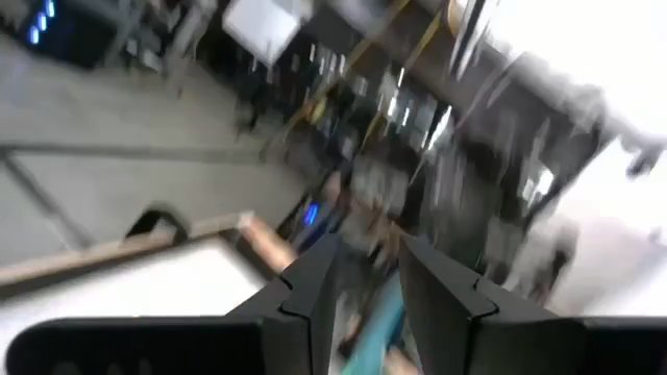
Give me the range from the camera to the surface at (453, 94). Use a full sentence. Answer: The surface at (453, 94) lies at roughly 4.42 m from the camera.
Depth of the surface at (134, 21) from the viewer? Use a full sentence. Answer: From the viewpoint of this photo, the surface at (134, 21) is 2.91 m away.
Checking: how far is the surface at (83, 268) from my camera right now? Use a full sentence. Answer: The camera is separated from the surface at (83, 268) by 0.43 m.
Depth order question: does the surface at (236, 67) come after the surface at (494, 308) going away from the camera? Answer: Yep
Depth to the surface at (163, 114), please. Tell me briefly. Answer: The camera depth at the surface at (163, 114) is 3.21 m.
